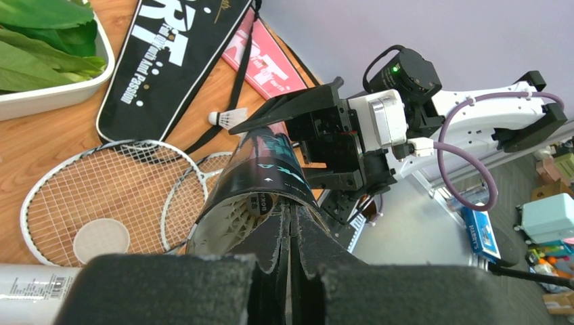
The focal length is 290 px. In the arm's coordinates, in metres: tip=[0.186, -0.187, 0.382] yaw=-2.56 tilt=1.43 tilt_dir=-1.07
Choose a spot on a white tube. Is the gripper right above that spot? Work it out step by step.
White tube: at (34, 284)
Going straight down, the gripper lands at: (163, 285)
Gap right in the image: about -0.139 m
Gap up in the image: about -0.017 m
Image right, in the arm's axes = (cos(yaw), sin(yaw)) = (cos(-2.56), sin(-2.56)) = (-0.836, -0.549)
Image up, in the arm's axes = (-sin(yaw), cos(yaw)) = (0.549, -0.836)
Move = gap right * image right + gap up * image up = -0.139 * (-0.836, -0.549) + (-0.017) * (0.549, -0.836) = (0.107, 0.091) m
Target = tip + move = (0.186, -0.187) + (0.107, 0.091) = (0.293, -0.096) m
Distance to move = sqrt(0.107^2 + 0.091^2) = 0.140 m
Lined up (within 0.02 m)? 0.140 >= 0.02, so no
